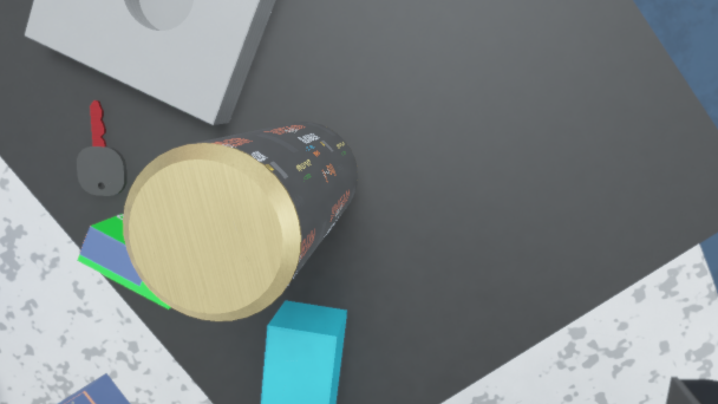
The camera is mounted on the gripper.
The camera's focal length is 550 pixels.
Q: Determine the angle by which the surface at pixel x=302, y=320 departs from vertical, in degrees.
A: 0
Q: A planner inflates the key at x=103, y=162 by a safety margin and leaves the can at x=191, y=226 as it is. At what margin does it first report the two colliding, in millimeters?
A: 72
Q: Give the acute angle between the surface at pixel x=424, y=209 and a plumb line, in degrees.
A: 90
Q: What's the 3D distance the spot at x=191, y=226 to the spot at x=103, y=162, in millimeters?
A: 168
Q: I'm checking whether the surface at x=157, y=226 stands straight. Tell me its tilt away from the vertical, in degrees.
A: 90
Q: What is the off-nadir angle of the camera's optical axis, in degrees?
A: 13
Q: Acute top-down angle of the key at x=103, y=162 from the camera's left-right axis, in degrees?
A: 88
